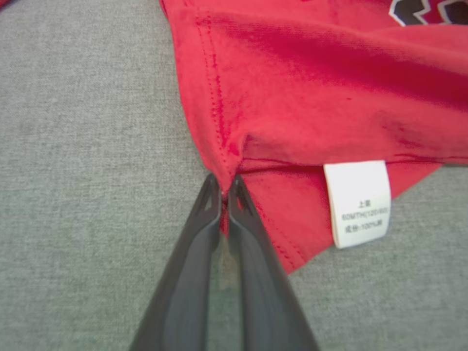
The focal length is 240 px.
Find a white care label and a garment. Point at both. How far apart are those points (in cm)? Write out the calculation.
White care label: at (361, 202), depth ≈ 9.1 cm
Garment: at (319, 97), depth ≈ 10.6 cm
Gap across the image ≈ 4.6 cm
Depth gap = 10.6 - 9.1 = 1.5 cm
Distance = sqrt(gap across the image^2 + depth gap^2) = sqrt(4.6^2 + 1.5^2) = 4.8 cm
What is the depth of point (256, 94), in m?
0.107
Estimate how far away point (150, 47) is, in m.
0.134
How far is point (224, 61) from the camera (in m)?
0.108
